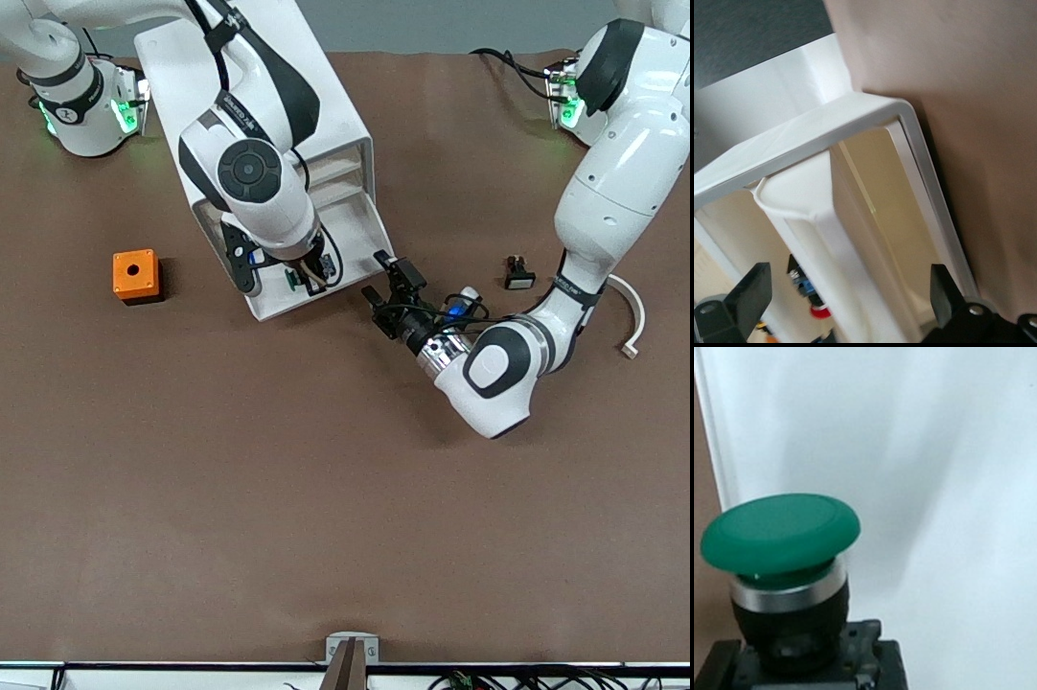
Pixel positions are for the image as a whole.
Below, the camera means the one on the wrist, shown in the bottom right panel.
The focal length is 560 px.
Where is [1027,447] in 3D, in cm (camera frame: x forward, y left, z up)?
(21.4, -6.1, 2.7)

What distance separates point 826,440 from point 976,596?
9.4 centimetres

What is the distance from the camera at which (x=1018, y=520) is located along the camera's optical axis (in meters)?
0.23

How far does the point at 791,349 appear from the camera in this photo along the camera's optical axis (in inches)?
8.00

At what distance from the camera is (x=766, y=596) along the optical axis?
0.13 meters

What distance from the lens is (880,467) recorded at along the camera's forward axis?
224mm

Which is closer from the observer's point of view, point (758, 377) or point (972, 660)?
point (758, 377)

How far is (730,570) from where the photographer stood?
0.13 metres

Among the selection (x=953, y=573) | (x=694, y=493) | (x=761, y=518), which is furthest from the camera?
(x=694, y=493)

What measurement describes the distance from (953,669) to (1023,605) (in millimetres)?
44

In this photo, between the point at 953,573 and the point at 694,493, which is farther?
the point at 694,493

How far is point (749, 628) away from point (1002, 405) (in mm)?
127

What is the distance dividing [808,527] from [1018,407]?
10.8cm

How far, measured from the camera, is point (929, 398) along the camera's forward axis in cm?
21.0

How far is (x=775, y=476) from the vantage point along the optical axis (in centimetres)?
22.0

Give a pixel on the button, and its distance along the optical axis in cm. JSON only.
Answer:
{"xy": [783, 553], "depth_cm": 13.1}

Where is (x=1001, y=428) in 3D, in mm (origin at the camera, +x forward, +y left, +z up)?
(212, -51, 34)

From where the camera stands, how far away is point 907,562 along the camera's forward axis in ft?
0.79
